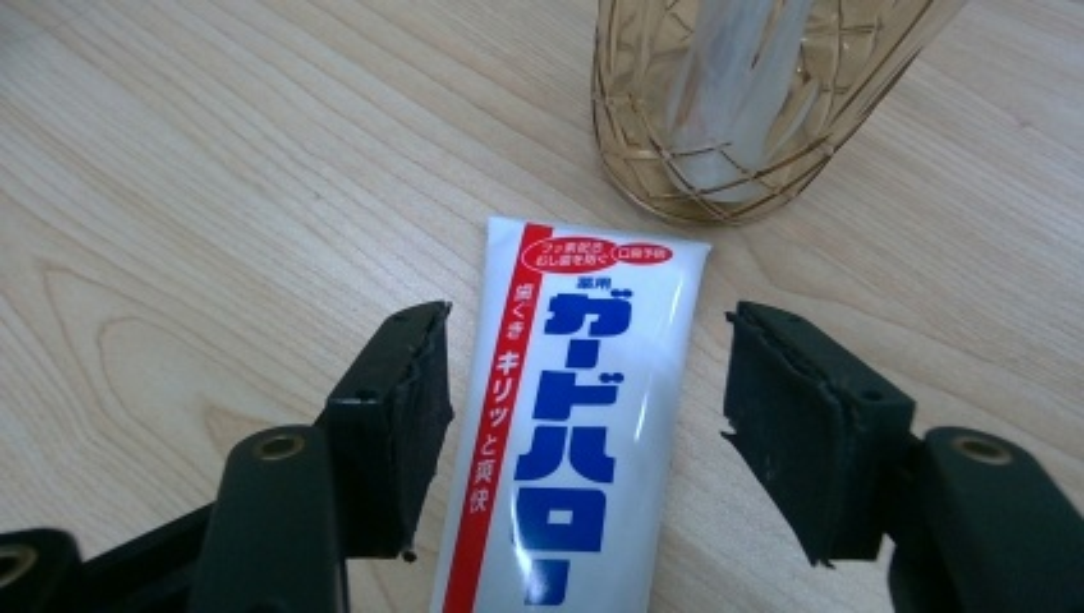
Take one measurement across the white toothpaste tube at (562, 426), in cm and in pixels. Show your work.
Actual size ≈ 4.5 cm
Edges: (465, 411), (670, 443)
Apparent size = √((670 - 465)² + (443 - 411)²) = 207 px
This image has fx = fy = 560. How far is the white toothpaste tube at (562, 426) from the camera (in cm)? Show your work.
Depth = focal length · actual size / apparent size = 560 · 4.5 / 207 = 12.2 cm
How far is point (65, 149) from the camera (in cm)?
17.6
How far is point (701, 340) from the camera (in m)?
0.151
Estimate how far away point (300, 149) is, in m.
0.175
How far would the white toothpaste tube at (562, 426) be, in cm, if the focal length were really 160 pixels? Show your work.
Depth = focal length · actual size / apparent size = 160 · 4.5 / 207 = 3.5 cm
